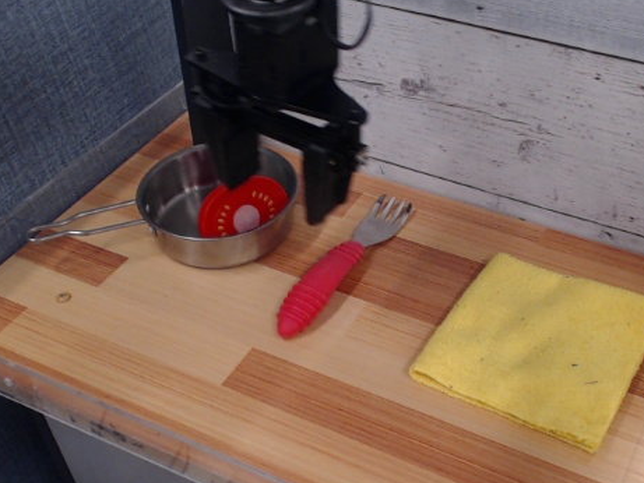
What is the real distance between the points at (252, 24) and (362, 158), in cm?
7.9
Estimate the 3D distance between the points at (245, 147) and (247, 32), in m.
0.082
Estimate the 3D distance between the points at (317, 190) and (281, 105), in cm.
4.4
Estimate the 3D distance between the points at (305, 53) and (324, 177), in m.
0.057
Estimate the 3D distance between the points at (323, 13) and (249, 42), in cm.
3.8
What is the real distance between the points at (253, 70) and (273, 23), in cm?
3.4
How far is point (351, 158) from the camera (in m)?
0.402
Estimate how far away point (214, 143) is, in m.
0.435
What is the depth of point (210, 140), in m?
0.435
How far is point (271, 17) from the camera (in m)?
0.361
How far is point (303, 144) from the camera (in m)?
0.414
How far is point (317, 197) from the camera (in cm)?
41.9
